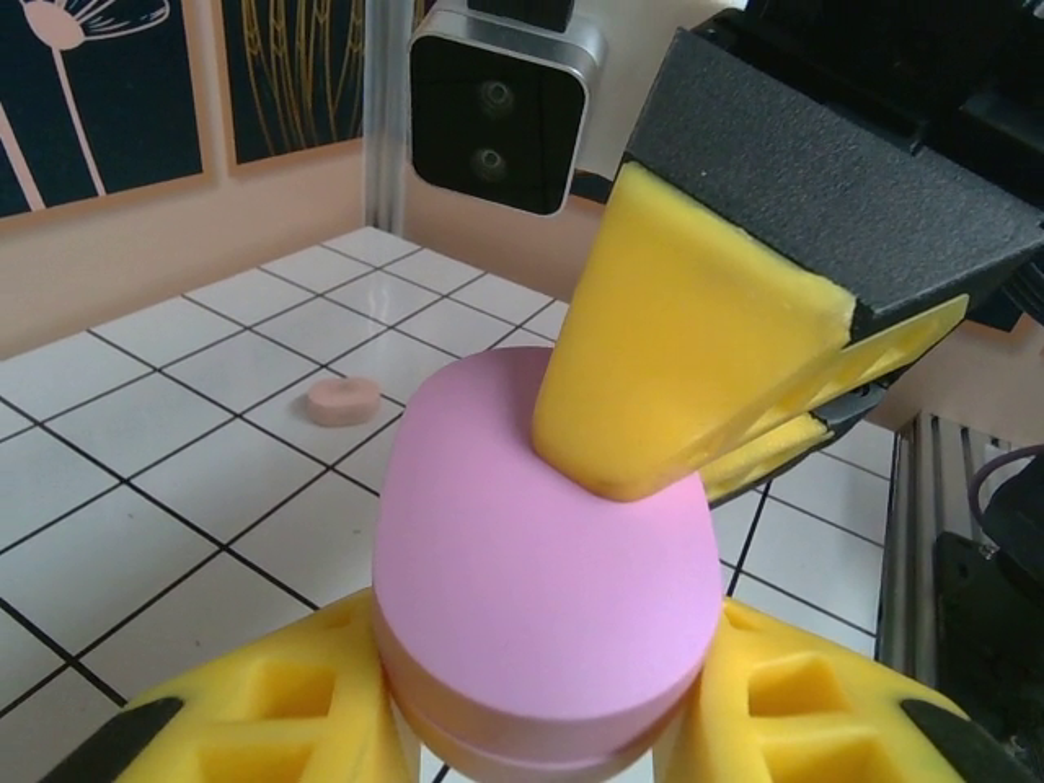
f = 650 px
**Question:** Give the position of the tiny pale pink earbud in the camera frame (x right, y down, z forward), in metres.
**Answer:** [-0.143, 0.004, 0.527]

